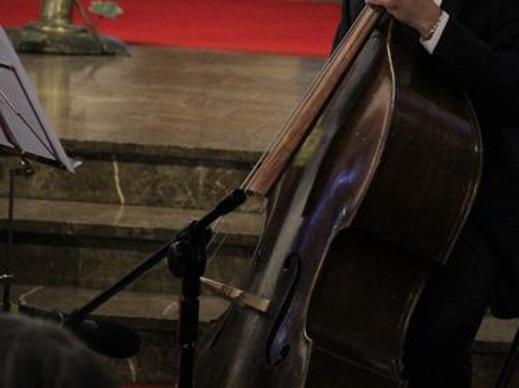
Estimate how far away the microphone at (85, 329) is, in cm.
508.9
